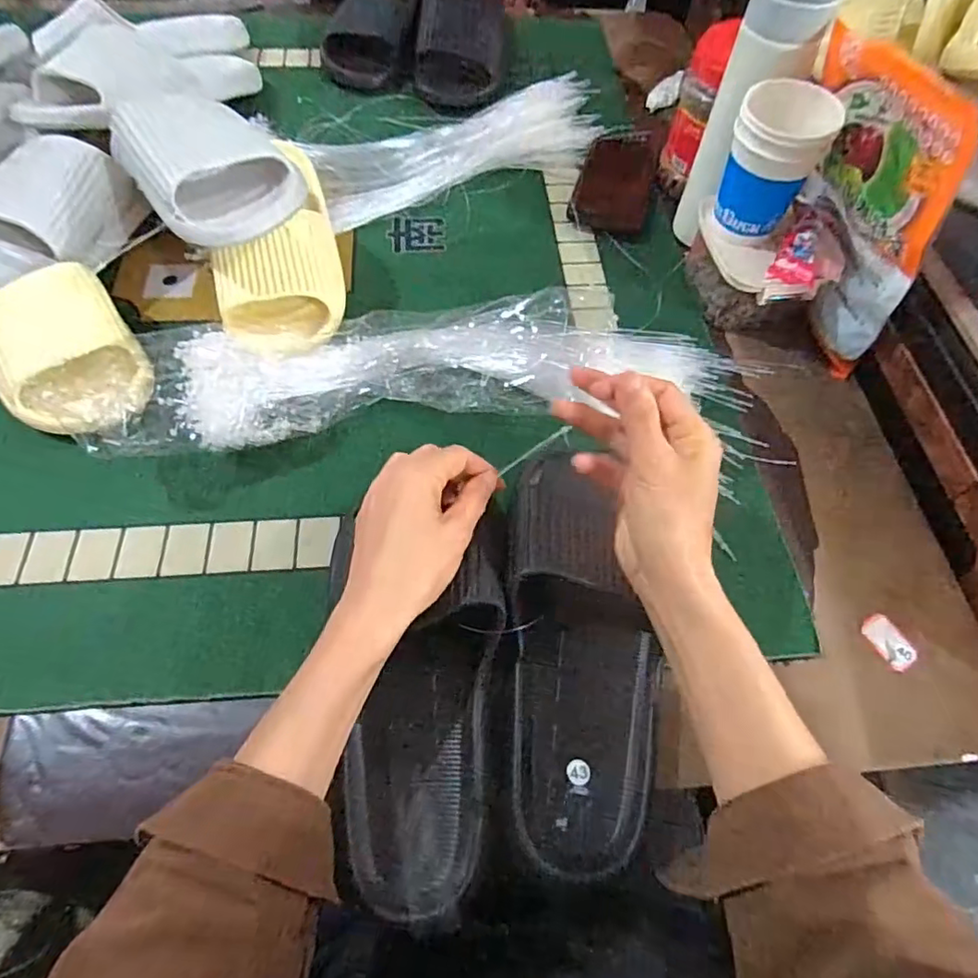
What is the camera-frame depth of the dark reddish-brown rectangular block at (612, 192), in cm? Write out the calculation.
Opposite edges: (614, 135), (614, 237)
Actual size across the view ≈ 10.9 cm
Apparent size = 237 − 135 = 102 px
Focal length ≈ 590 px
Distance = focal length × actual size ÷ apparent size = 590 × 10.9 ÷ 102 = 63.0 cm
